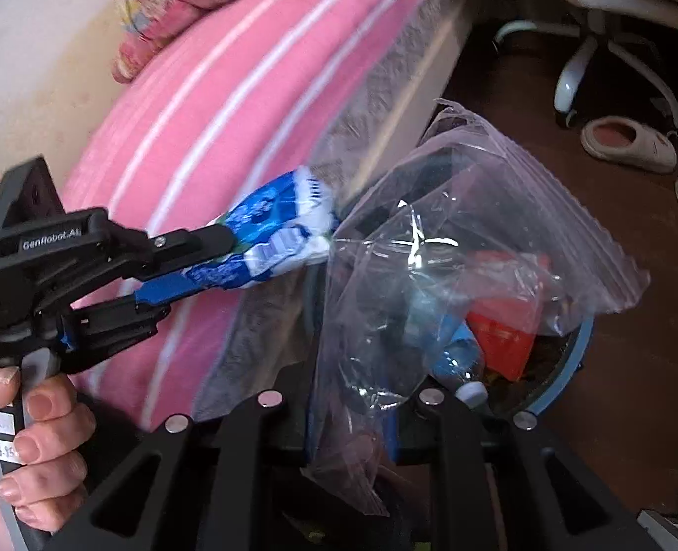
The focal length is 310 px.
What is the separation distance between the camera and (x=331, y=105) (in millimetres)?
315

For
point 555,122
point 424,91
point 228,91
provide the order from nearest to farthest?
point 228,91
point 424,91
point 555,122

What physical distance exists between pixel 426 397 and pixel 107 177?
37.1 cm

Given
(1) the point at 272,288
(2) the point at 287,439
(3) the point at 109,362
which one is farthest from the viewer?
(1) the point at 272,288

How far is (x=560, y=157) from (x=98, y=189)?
0.803 m

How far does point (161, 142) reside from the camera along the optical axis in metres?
0.251

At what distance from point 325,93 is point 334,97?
0.015 meters

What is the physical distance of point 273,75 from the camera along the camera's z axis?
10.55 inches

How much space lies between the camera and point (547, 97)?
54.1 cm

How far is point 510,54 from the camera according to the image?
2.080 feet

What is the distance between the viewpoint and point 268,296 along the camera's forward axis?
0.337 m

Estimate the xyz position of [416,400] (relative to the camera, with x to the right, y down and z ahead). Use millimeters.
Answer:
(21, 34, 77)

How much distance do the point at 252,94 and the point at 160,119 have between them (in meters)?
0.105

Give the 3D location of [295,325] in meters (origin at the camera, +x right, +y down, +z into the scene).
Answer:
(-0.055, 0.064, 0.381)

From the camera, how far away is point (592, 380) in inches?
14.09

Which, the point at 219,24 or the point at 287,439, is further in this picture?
the point at 219,24

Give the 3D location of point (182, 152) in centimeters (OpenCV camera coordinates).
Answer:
(-15.3, -11.7, 25.1)

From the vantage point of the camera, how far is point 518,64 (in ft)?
2.007

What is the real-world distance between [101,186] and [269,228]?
10.73 inches

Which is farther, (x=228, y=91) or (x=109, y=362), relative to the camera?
(x=228, y=91)

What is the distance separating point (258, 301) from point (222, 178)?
0.137m

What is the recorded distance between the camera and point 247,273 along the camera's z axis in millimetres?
154

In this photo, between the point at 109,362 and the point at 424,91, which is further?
the point at 424,91
